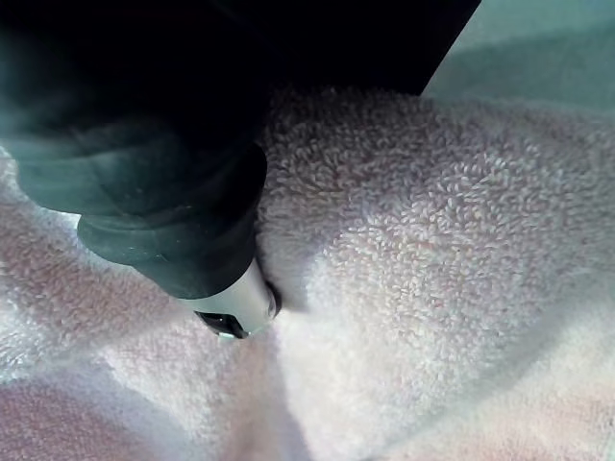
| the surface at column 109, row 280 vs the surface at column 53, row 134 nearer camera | surface at column 53, row 134 |
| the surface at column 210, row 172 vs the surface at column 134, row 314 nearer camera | surface at column 210, row 172 |
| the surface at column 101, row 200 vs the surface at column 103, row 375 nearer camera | surface at column 101, row 200 |
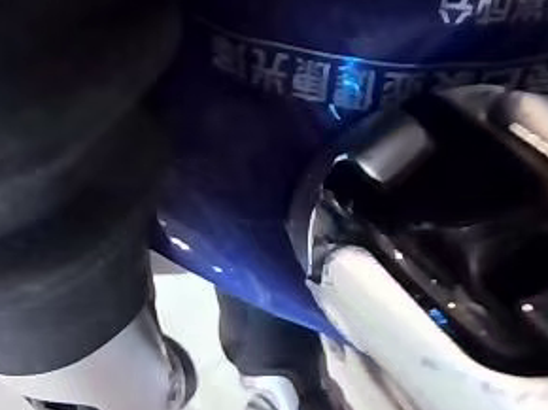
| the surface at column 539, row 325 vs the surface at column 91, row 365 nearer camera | surface at column 539, row 325 |
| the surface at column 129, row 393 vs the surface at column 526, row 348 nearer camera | surface at column 526, row 348 |
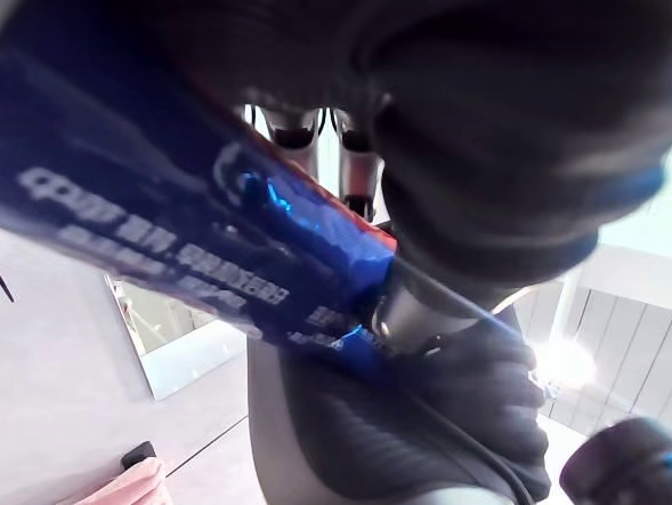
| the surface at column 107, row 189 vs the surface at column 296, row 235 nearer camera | surface at column 107, row 189 |
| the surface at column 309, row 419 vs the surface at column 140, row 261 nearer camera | surface at column 140, row 261 |
